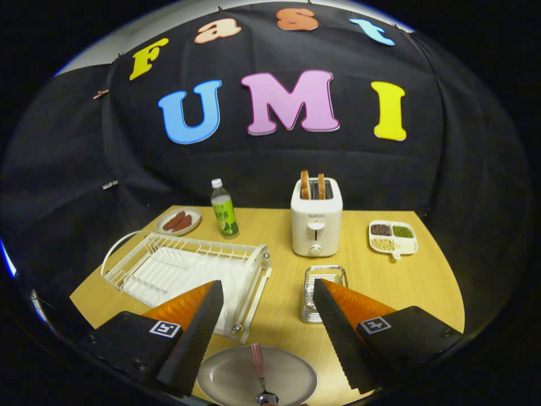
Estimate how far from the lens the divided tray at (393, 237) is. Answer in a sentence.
The range from the camera to the divided tray at (393, 237) is 438mm.
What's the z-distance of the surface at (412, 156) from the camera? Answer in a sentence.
The z-distance from the camera to the surface at (412, 156) is 582mm.
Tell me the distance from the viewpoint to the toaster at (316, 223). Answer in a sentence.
The toaster at (316, 223) sits 389mm from the camera.
